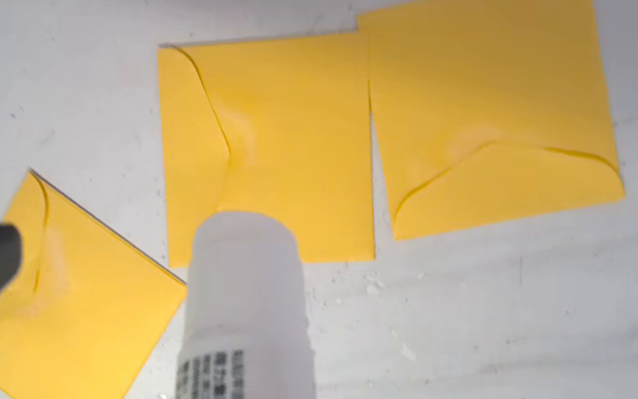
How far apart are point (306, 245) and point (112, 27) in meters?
0.151

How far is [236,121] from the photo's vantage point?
0.955 ft

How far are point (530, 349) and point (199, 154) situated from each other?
19.5cm

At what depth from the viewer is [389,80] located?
0.292 m

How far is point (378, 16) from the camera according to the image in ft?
0.957

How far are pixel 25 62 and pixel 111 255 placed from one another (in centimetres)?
11.0

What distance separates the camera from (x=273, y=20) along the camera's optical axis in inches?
11.46

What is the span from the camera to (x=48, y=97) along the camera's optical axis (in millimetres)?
290

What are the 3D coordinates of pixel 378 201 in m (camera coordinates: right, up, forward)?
(0.028, -0.001, 0.294)

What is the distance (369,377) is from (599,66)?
0.600 feet

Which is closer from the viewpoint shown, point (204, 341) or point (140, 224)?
point (204, 341)

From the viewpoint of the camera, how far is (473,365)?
11.68 inches

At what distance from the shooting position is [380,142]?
0.293 meters

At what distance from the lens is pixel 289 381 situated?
0.090m

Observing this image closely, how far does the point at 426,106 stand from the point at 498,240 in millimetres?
73

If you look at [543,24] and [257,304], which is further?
[543,24]

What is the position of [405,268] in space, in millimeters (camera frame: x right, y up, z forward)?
(42, -34, 295)

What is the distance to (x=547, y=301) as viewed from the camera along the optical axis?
11.68 inches

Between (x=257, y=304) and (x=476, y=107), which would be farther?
(x=476, y=107)

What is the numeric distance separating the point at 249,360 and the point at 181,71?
0.751 feet

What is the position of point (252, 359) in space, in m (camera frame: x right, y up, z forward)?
(-0.011, -0.024, 0.088)
